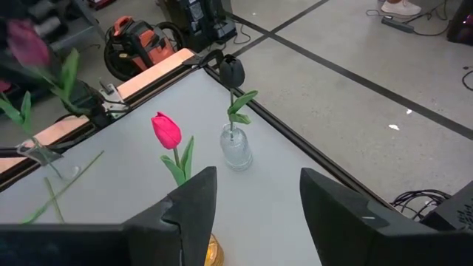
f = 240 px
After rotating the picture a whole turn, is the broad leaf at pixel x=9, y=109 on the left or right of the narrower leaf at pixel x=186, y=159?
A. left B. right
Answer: A
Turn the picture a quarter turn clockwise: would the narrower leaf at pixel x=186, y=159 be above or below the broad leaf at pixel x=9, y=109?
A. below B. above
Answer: A
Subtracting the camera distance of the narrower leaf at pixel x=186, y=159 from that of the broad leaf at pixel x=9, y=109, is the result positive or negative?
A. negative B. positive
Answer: B
